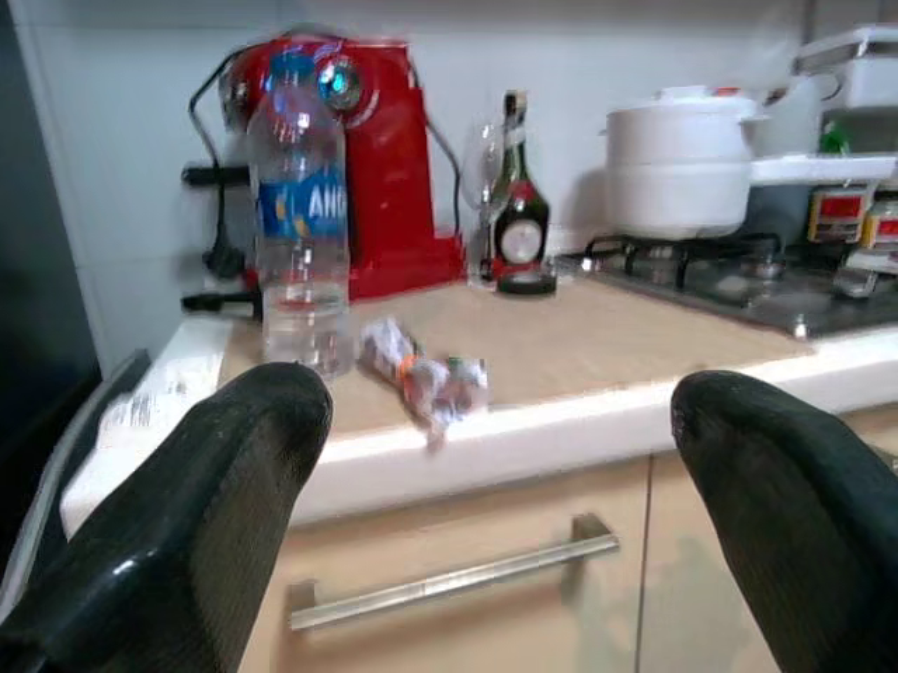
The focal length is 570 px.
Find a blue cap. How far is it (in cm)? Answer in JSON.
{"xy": [288, 63], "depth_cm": 54.5}
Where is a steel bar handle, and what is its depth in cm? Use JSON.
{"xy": [591, 536], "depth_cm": 38.0}
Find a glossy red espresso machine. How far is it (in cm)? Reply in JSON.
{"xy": [369, 84], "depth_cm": 58.7}
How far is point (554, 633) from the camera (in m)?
0.393
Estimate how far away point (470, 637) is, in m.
0.368
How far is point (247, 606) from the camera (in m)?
0.074
